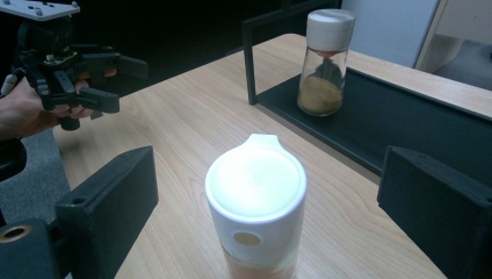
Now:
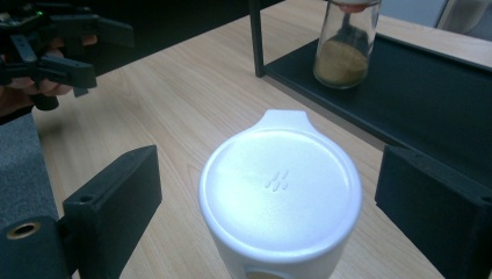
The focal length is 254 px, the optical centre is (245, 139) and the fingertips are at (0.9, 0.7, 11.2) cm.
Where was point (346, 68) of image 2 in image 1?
[323, 99]
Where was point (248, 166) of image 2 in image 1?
[237, 170]
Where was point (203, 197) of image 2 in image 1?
[207, 189]
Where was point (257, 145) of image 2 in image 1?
[243, 158]
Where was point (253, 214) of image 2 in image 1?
[240, 197]
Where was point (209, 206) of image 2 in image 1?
[212, 194]
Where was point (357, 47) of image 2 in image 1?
[333, 82]
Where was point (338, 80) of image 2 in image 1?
[316, 109]
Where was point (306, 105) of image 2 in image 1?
[291, 129]
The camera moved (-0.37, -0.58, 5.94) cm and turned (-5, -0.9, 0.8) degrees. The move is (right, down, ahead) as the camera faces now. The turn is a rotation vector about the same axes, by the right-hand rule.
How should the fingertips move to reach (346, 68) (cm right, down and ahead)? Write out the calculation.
Match in image 1: (323, 99)
Lens distortion: small
Without the rotation = (323, 99) rotated by (5, 0.9, -0.8) degrees = (328, 74)
Parallax in x = 328 - 346 = -18 px
Pixels from centre = 328 - 245 = 83 px
Depth = (focal length · move right - pixels from centre · move ahead) / parallax = (254 · (-0.37) - 83 · 5.94) / (-18) = (-93.98 - 493.02) / (-18) = -587 / (-18) = 32.6 cm
Right of the camera ≈ 13.0 cm
Down from the camera ≈ -9.3 cm
Offset = (right, down, depth) - fingertips = (13.0, -9.3, 32.6) - (0.9, 0.7, 11.2) = (12.1, -10.0, 21.4) cm
Between the fingers? no
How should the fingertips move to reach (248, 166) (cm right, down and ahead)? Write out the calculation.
Match in image 1: (237, 170)
Lens distortion: small
Without the rotation = (237, 170) rotated by (5, 0.9, -0.8) degrees = (241, 148)
Parallax in y = 148 - 166 = -18 px
Pixels from centre = 148 - 139 = 9 px
Depth = (focal length · move down - pixels from centre · move ahead) / parallax = (254 · (-0.58) - 9 · 5.94) / (-18) = (-147.32 - 53.46) / (-18) = -200.78 / (-18) = 11.2 cm
Right of the camera = (x - centre x) · depth / focal length = (248 - 245) · 11.2 / 254 = 0.1 cm
Down from the camera = (y - centre y) · depth / focal length = (166 - 139) · 11.2 / 254 = 1.2 cm
Offset = (right, down, depth) - fingertips = (0.1, 1.2, 11.2) - (0.9, 0.7, 11.2) = (-0.8, 0.5, 0.0) cm
Between the fingers? yes
